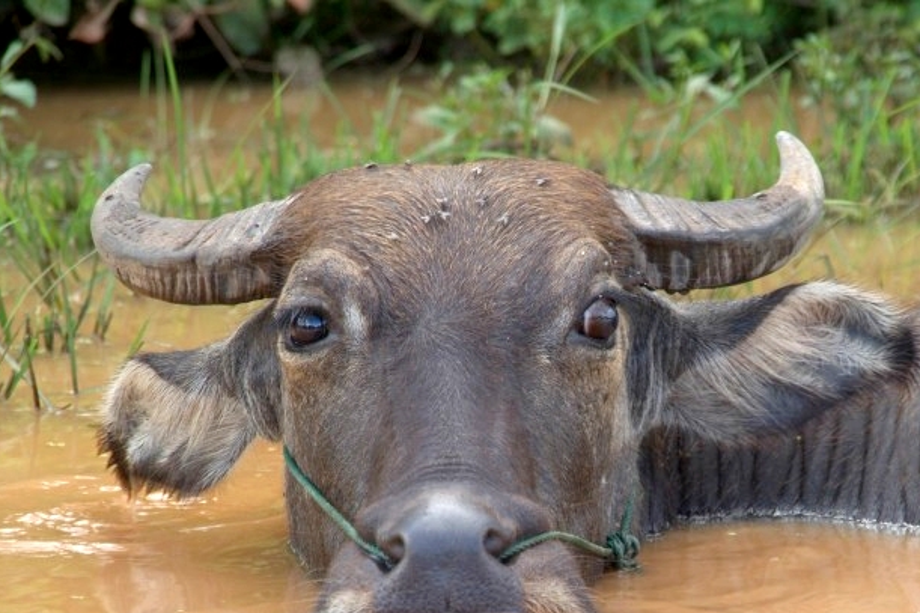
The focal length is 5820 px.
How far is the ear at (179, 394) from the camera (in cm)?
447.0
